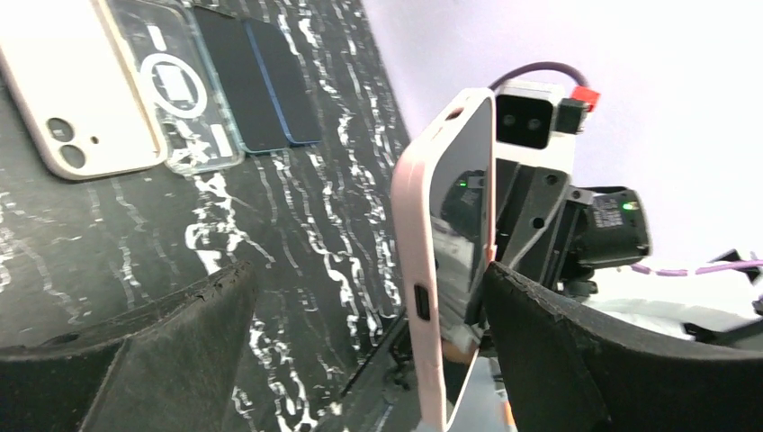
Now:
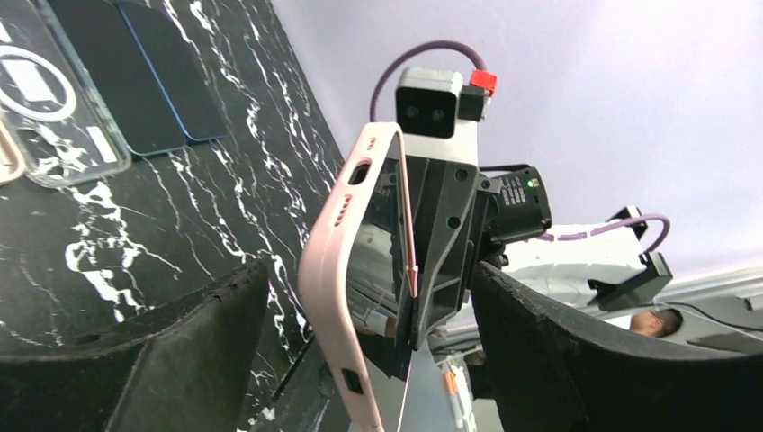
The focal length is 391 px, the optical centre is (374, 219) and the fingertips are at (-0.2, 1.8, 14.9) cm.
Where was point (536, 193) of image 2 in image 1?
[633, 216]
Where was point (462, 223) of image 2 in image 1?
[546, 225]
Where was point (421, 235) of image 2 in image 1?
[503, 234]
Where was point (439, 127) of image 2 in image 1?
[533, 137]
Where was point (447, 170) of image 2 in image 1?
[537, 175]
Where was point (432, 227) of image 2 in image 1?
[515, 225]
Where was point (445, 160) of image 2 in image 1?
[536, 166]
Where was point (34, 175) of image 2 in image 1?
[169, 163]
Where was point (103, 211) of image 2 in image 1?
[216, 199]
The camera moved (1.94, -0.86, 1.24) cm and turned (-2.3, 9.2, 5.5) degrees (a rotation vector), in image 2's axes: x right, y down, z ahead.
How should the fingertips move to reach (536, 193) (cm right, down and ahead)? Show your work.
Match in image 1: (633, 216)
Lens distortion: small, but there's too little parallax to triangulate reliably
Estimated depth ≈ 31.9 cm
Right of the camera = (x - centre x) * depth / focal length = (536 - 374) * 31.9 / 391 = 13.2 cm
Down from the camera = (y - centre y) * depth / focal length = (193 - 219) * 31.9 / 391 = -2.1 cm
Offset = (right, down, depth) - fingertips = (13.2, -2.1, 31.9) - (-0.2, 1.8, 14.9) = (13.4, -3.9, 17.0) cm
Between the fingers? no
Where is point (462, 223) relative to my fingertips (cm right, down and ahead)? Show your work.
Match in image 1: (546, 225)
Lens distortion: too large to triangulate
Estimated depth ≈ 23.9 cm
Right of the camera = (x - centre x) * depth / focal length = (462 - 374) * 23.9 / 391 = 5.4 cm
Down from the camera = (y - centre y) * depth / focal length = (223 - 219) * 23.9 / 391 = 0.2 cm
Offset = (right, down, depth) - fingertips = (5.4, 0.2, 23.9) - (-0.2, 1.8, 14.9) = (5.6, -1.6, 9.0) cm
Between the fingers? no
